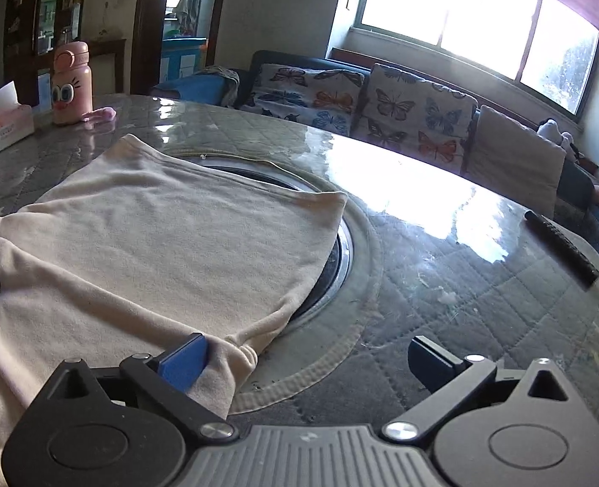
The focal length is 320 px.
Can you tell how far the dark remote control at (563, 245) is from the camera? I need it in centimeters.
35.0 centimeters.
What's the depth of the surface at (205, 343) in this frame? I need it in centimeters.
12.3 centimeters.
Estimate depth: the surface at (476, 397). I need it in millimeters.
67 millimeters.
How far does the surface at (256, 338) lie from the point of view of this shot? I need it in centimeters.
17.0 centimeters.
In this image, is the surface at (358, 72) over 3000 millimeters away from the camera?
No.
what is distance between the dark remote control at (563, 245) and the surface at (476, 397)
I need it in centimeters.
45.1 centimeters.
